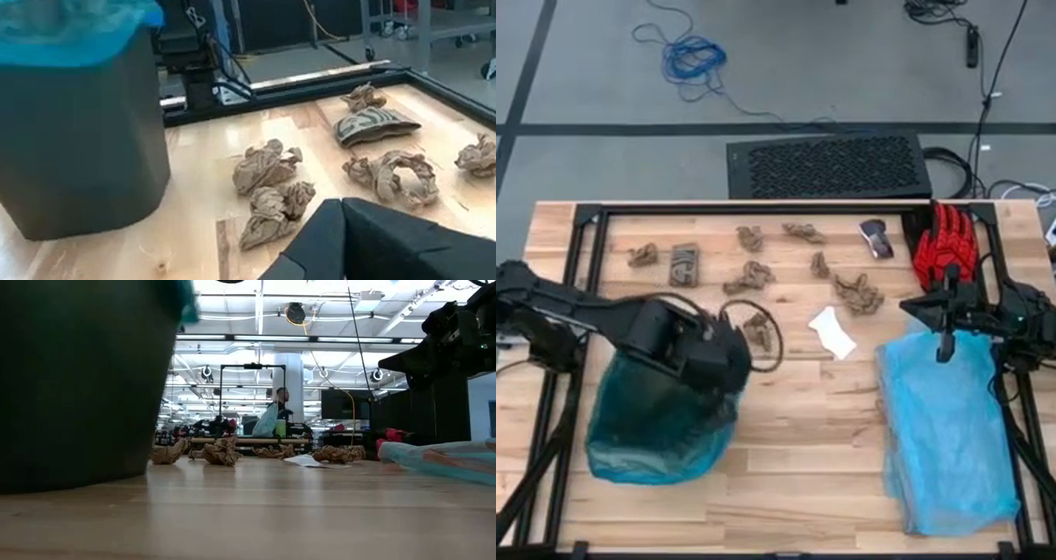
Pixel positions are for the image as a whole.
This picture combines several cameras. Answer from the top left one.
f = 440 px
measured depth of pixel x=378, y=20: 457.8 cm
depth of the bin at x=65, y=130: 39.0 cm
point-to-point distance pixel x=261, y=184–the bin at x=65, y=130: 20.4 cm
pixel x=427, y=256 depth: 6.1 cm
